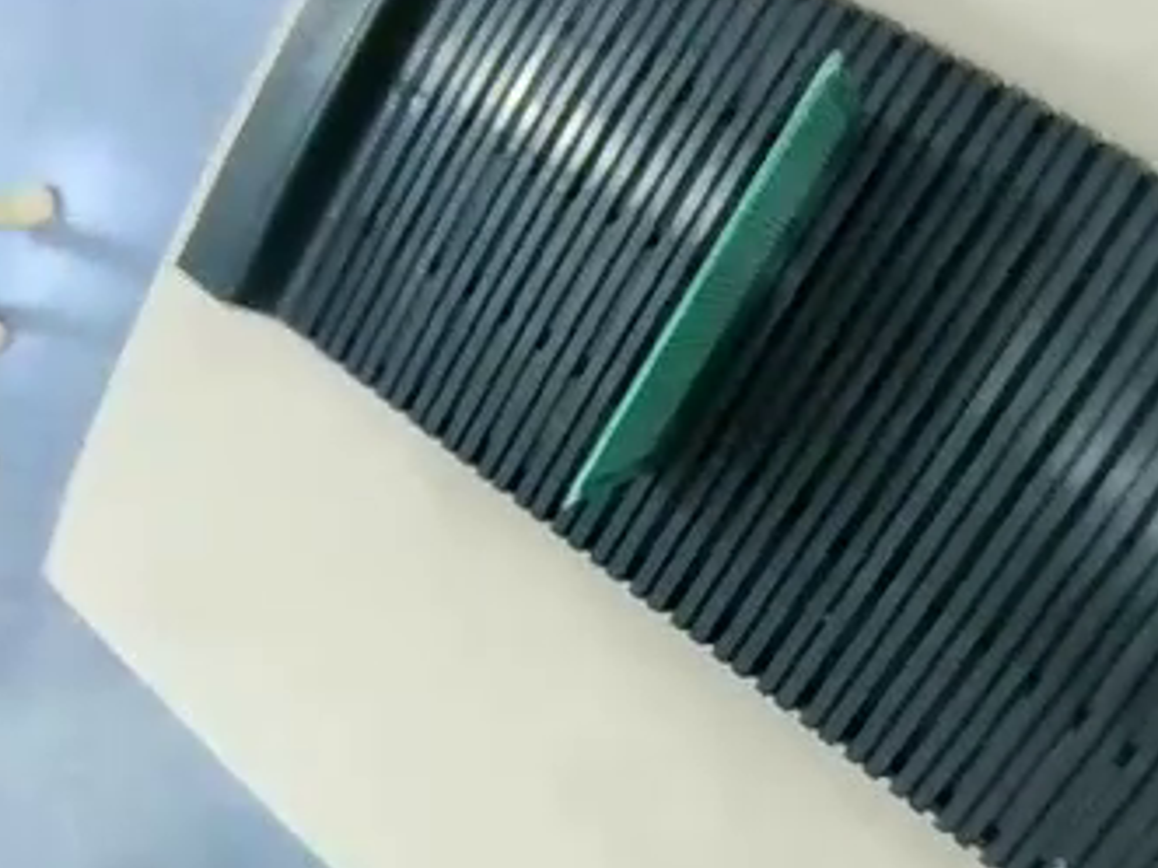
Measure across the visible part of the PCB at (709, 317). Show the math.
Physical size ~ 13.5 cm
Opposite edges: (600, 500), (852, 79)
Size in the image = sqrt((852 - 600)**2 + (500 - 79)**2) = 491 px
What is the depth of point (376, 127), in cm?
39.5
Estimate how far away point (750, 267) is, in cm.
33.6
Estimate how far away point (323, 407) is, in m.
0.431
